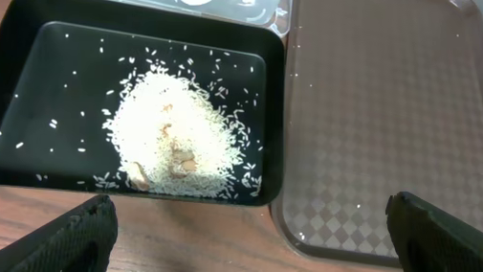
Relative to the hand, does the black tray located at <47, 77> fall on the left or right?
left
In gripper-forward terms, how far away is the black tray located at <47, 77> from the tips in cm? Just the number.
21.6
